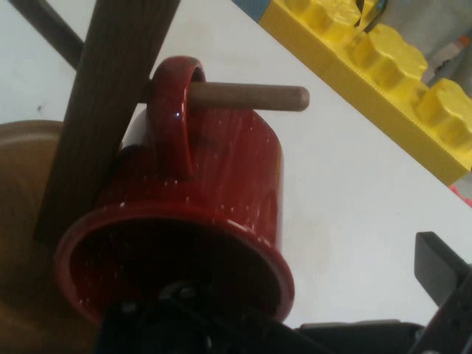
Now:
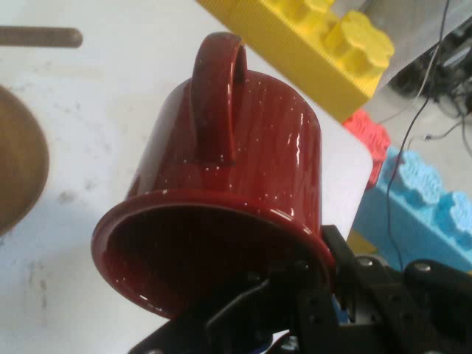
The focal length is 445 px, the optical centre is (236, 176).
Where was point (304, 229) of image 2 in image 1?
moved
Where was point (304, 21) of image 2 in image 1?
[396, 88]
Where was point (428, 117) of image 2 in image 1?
out of view
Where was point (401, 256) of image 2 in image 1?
out of view
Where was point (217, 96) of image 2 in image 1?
moved
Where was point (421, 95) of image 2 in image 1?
out of view
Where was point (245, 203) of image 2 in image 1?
moved
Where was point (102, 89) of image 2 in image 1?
hidden
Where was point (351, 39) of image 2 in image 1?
[448, 108]
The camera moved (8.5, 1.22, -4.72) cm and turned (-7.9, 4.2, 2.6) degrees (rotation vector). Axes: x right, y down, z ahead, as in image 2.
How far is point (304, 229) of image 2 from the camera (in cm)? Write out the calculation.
In image 1: it moved, so can't triangulate
Depth by eye ≈ 14.2 cm
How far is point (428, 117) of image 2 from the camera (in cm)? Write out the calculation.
In image 1: out of view, so can't triangulate
Depth by eye ≈ 187.7 cm
